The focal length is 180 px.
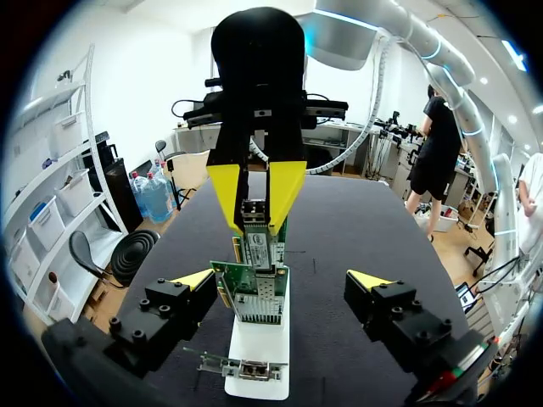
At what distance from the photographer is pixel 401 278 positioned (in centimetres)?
27.5

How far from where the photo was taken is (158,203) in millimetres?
1457

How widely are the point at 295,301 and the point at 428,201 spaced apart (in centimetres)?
221.3

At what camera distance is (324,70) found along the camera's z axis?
84.25 inches

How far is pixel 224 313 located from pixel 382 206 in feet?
1.676

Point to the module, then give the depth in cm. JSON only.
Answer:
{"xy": [254, 222], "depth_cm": 11.2}

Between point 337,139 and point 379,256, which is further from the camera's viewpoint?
point 337,139

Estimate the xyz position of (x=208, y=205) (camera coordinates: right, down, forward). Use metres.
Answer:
(-0.197, -0.005, 0.465)

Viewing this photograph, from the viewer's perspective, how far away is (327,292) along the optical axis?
26.7cm

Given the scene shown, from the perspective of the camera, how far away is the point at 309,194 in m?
0.535

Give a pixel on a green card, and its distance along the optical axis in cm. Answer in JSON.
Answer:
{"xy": [252, 292], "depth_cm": 15.8}

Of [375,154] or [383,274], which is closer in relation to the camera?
[383,274]

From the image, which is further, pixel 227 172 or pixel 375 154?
pixel 375 154

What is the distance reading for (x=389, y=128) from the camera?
1692mm

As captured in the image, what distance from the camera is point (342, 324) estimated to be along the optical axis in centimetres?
21.6

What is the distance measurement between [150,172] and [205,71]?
2.344 metres

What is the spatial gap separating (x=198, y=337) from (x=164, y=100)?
2903 millimetres

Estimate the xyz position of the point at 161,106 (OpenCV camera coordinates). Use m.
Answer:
(-1.713, -1.465, 1.856)

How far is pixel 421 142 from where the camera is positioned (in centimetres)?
146.9
